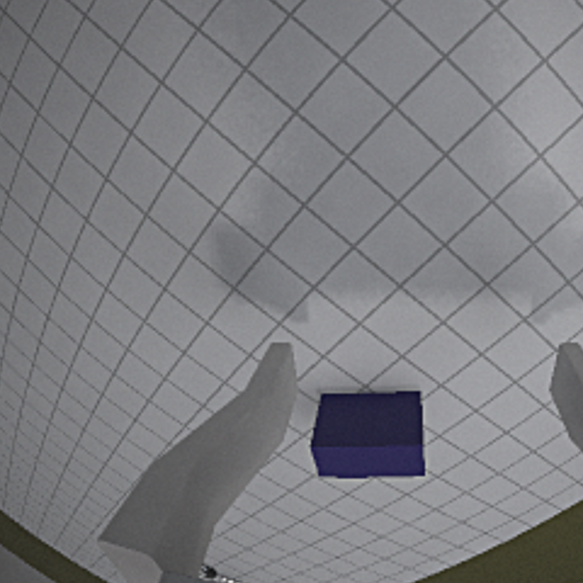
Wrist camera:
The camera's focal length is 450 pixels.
I want to know how far the block at pixel <370, 436> is from the camera. Reply in plain English. -> The estimated depth of the block at pixel <370, 436> from the camera is 19.5 centimetres.
Tell me the distance from the viewpoint to the point at <295, 474>. Reply in plain English. -> The camera sees the point at <295, 474> at a depth of 26.9 centimetres.
Now find how far the point at <207, 348> is from the block at pixel <370, 436>. Reply in plain English. -> The direct distance between the block at pixel <370, 436> and the point at <207, 348> works out to 9.4 centimetres.
The point at <489, 202> or the point at <54, 210>: which one is farther away from the camera? Reply in plain English. -> Of the two, the point at <489, 202> and the point at <54, 210>, the farther is the point at <54, 210>.
Tell me the distance between the point at <433, 552> and the point at <54, 210>. Reply in plain English. -> distance from the point at <433, 552> to the point at <54, 210> is roughly 34.3 centimetres
How far away does the point at <168, 292> sit from the point where this was shot? Reply in plain English. -> From the lens, the point at <168, 292> is about 21.9 centimetres away.
